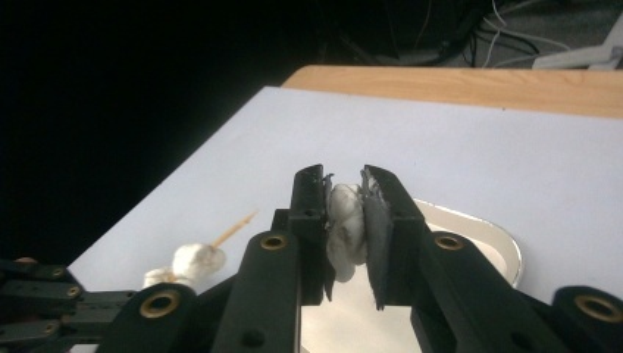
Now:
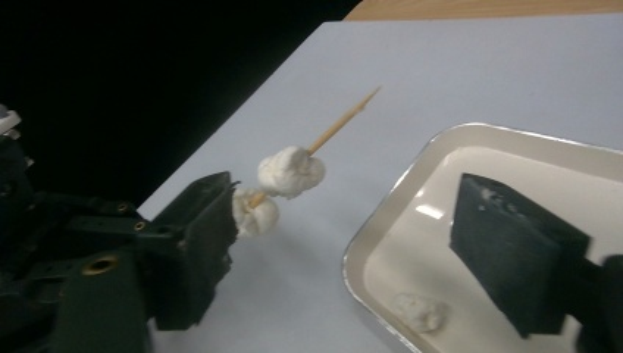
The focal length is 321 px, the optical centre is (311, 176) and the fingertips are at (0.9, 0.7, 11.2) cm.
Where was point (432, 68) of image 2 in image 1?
[348, 137]
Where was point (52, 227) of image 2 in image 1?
out of view
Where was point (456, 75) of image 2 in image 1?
[365, 144]
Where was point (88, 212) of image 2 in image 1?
[24, 277]
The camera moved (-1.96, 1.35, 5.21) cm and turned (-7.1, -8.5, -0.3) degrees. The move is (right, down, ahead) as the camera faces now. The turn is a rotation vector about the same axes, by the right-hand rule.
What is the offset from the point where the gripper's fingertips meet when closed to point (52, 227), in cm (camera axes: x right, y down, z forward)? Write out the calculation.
Same point in image 1: out of view, so can't triangulate
Depth by eye: about 16.2 cm
Right of the camera = (x - centre x) * depth / focal length = (52 - 311) * 16.2 / 321 = -13.1 cm
Down from the camera = (y - centre y) * depth / focal length = (227 - 176) * 16.2 / 321 = 2.6 cm
Offset = (right, down, depth) - fingertips = (-13.1, 2.6, 16.2) - (0.9, 0.7, 11.2) = (-14.0, 1.9, 5.0) cm
Between the fingers? no
